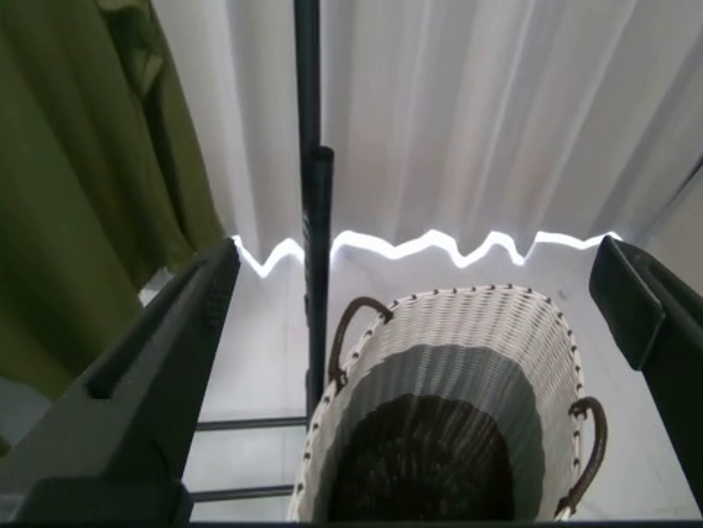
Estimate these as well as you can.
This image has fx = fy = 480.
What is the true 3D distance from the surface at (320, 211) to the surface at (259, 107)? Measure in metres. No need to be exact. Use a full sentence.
The surface at (259, 107) lies at a distance from the surface at (320, 211) of about 0.68 metres.
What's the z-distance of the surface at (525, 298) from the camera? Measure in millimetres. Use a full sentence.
From the viewpoint of this photo, the surface at (525, 298) is 773 millimetres away.
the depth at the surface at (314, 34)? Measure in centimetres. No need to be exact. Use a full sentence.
In this image, the depth of the surface at (314, 34) is roughly 38 centimetres.
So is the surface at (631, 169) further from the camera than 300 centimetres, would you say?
no
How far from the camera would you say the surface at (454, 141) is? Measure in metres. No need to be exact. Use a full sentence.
From the viewpoint of this photo, the surface at (454, 141) is 1.17 metres away.
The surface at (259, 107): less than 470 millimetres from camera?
no
